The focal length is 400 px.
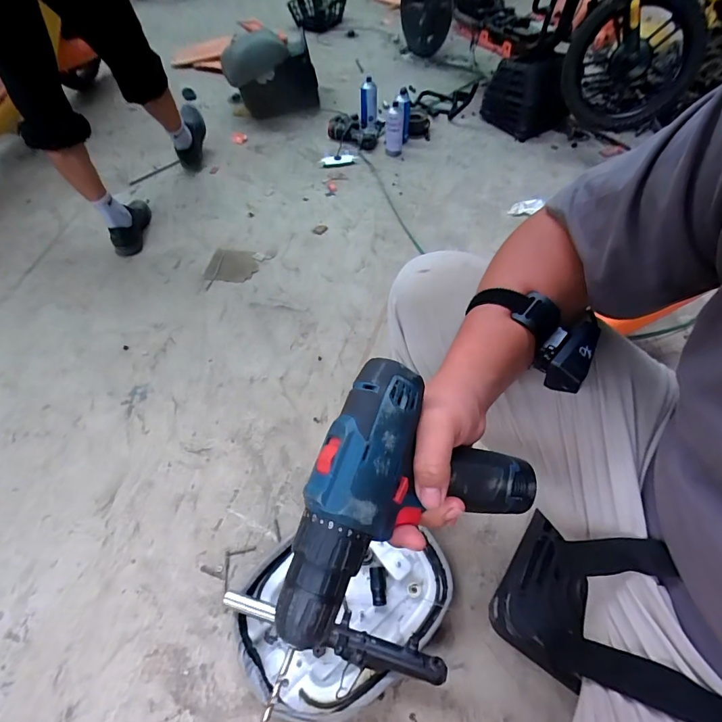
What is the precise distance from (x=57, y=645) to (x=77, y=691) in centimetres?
8.2

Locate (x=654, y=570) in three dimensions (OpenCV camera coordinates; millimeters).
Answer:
(243, 173, 334)

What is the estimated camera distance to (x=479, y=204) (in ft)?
4.37

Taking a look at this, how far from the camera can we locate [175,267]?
1.12 meters

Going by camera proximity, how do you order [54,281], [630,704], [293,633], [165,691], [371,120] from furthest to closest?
[371,120]
[54,281]
[165,691]
[630,704]
[293,633]

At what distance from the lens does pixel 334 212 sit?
1.25 meters

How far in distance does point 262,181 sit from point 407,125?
0.53m

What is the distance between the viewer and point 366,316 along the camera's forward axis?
109.2 centimetres

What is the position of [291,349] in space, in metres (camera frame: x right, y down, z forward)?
(-0.178, -0.028, 1.025)

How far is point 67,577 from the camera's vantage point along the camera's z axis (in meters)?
0.73

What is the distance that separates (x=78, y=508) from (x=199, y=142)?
110.6 cm

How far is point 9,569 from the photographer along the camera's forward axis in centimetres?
74.1

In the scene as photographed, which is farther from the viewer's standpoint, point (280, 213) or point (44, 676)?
point (280, 213)

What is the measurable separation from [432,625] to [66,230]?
1393 mm

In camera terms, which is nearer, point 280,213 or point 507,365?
point 507,365

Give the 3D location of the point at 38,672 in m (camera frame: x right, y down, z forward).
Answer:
(-0.525, 0.506, 0.657)

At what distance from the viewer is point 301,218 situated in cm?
123.6

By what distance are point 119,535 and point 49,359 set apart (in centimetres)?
49.7

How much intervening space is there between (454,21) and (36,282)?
6.343 ft

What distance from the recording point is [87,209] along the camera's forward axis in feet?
3.99

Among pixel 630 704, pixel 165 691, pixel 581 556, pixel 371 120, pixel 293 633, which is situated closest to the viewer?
pixel 293 633

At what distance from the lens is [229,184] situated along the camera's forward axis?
1252 mm

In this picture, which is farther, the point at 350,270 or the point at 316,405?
the point at 350,270
